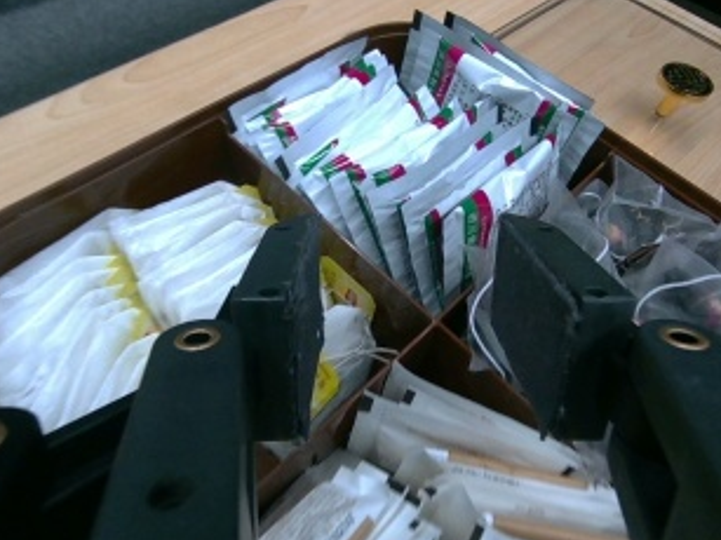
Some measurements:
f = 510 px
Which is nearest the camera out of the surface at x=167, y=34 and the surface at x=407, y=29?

the surface at x=407, y=29

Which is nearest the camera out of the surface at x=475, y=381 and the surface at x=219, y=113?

the surface at x=475, y=381

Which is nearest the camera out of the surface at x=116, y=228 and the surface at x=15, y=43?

the surface at x=116, y=228

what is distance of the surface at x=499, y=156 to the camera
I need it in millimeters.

207 millimetres

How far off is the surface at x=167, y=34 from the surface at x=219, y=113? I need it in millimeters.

1350 millimetres

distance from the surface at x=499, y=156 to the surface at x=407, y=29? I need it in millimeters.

95 millimetres

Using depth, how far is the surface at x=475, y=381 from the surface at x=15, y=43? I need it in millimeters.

1551 millimetres

